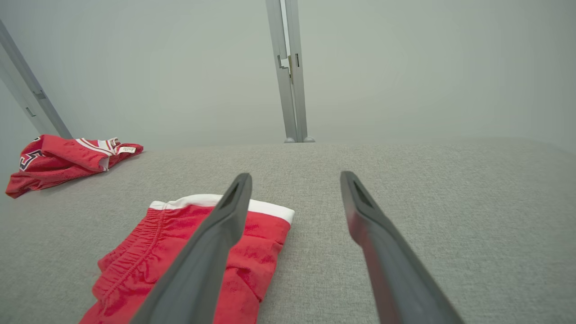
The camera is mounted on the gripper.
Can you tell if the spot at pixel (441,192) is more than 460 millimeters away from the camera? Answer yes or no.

No.

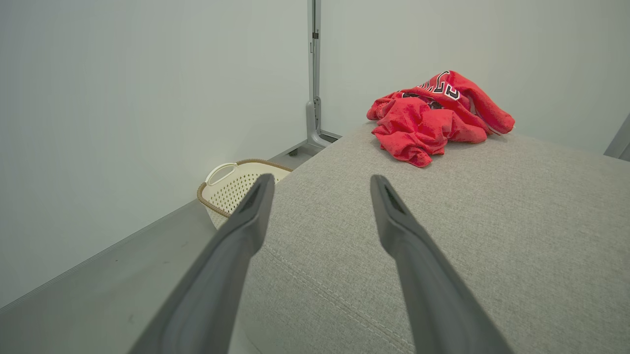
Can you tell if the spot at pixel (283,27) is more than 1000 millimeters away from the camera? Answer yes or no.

No.

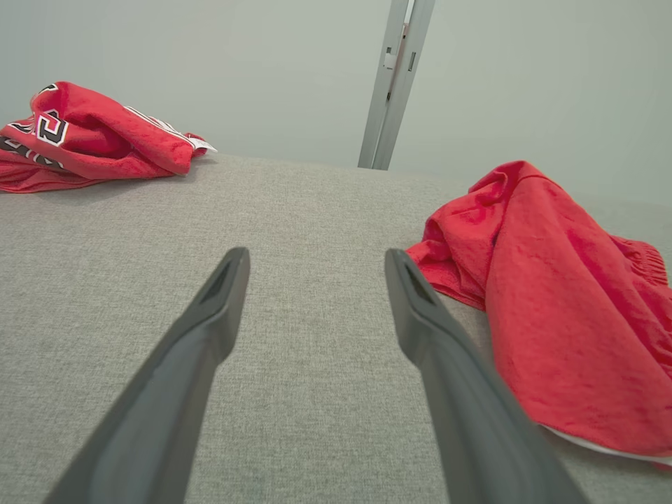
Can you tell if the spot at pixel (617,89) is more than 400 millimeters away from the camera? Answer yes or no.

Yes.

